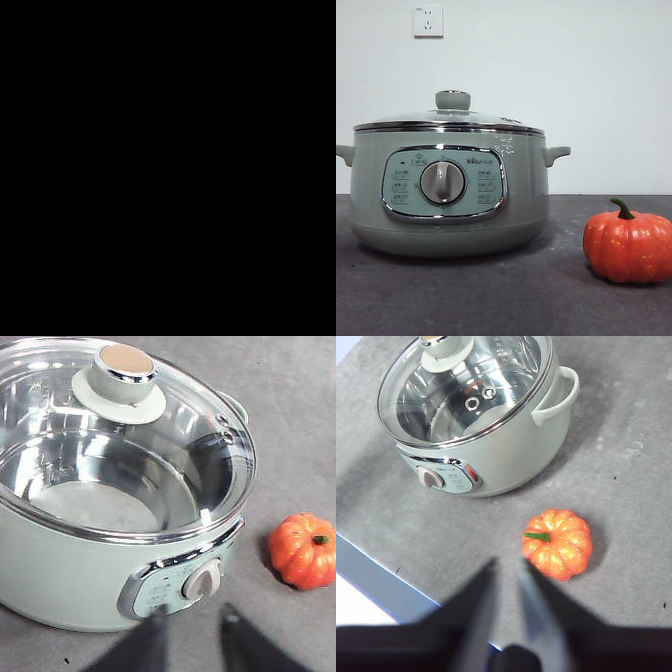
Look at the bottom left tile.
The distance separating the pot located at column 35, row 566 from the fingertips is 8.4in.
